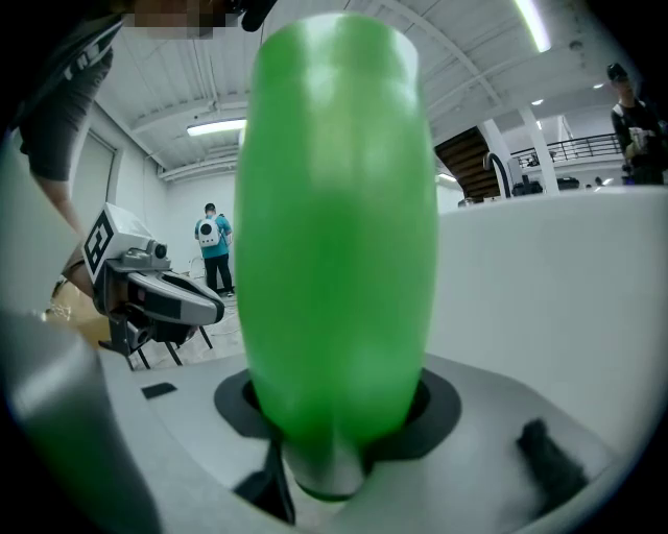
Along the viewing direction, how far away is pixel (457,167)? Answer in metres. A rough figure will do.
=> About 3.11 metres
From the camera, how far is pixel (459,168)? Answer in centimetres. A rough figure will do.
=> About 311 centimetres
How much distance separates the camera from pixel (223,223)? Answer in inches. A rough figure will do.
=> About 90 inches
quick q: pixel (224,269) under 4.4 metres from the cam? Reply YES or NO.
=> YES
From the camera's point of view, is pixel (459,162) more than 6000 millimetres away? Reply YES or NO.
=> NO
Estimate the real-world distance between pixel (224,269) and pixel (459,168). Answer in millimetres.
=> About 5792 millimetres
